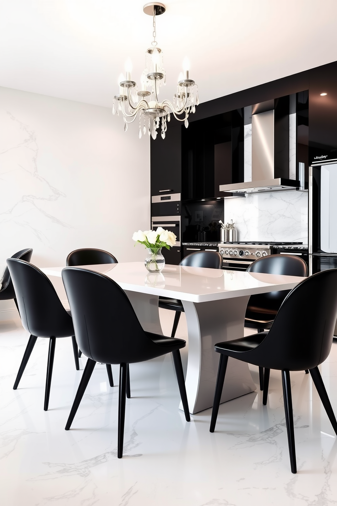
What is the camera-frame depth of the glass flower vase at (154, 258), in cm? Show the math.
Opposite edges: (154, 248), (154, 272)
True size across the view ~ 15.6 cm
Size in pixels = 272 - 248 = 24 px
Focal length ~ 410 px
Depth = focal length * true size / size in pixels = 410 * 15.6 / 24 = 266.5 cm
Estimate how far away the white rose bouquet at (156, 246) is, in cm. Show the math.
Opposite edges: (158, 227), (158, 272)
True size across the view ~ 28.7 cm
Size in pixels = 272 - 227 = 45 px
Depth = focal length * true size / size in pixels = 410 * 28.7 / 45 = 261.5 cm
